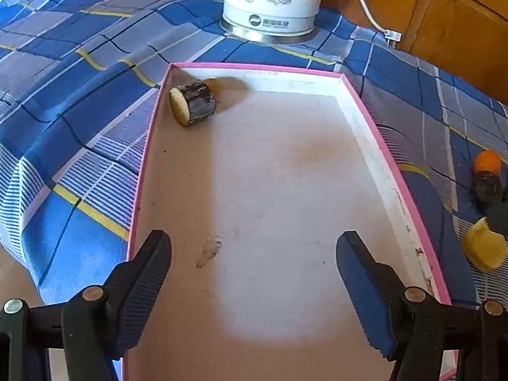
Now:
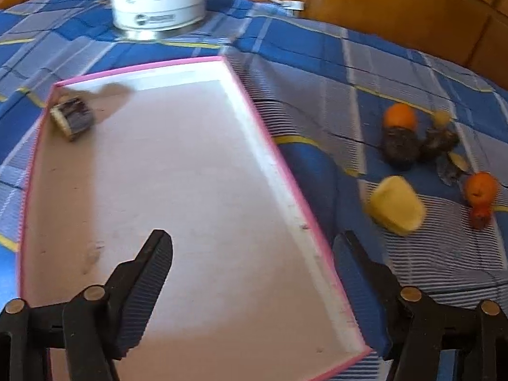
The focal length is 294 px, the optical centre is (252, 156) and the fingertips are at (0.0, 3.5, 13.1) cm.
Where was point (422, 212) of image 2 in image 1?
[504, 255]
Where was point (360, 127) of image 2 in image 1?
[453, 166]
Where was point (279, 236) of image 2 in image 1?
[392, 257]
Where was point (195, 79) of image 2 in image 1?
[313, 90]
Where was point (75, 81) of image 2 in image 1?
[189, 66]
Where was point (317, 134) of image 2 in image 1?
[425, 167]
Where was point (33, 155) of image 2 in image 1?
[148, 132]
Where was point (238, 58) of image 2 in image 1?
[352, 79]
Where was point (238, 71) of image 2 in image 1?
[357, 92]
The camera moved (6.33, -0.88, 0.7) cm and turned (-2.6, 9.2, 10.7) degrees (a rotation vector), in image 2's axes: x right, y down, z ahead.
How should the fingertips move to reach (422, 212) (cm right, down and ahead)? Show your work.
Same point in image 1: (504, 255)
Lens distortion: too large to triangulate
Depth by eye: about 19.7 cm
Right of the camera: about 13.1 cm
Down from the camera: about 4.4 cm
Offset = (right, down, depth) - fingertips = (13.1, 4.4, 19.7) - (0.0, 3.5, 13.1) = (13.1, 0.9, 6.6) cm
Would the fingertips close on that exact spot? no
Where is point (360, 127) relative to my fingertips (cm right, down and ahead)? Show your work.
Same point in image 1: (453, 166)
Lens distortion: too large to triangulate
Depth by eye: about 30.7 cm
Right of the camera: about 11.9 cm
Down from the camera: about -3.2 cm
Offset = (right, down, depth) - fingertips = (11.9, -3.2, 30.7) - (0.0, 3.5, 13.1) = (11.9, -6.7, 17.6) cm
Would the fingertips close on that exact spot? no
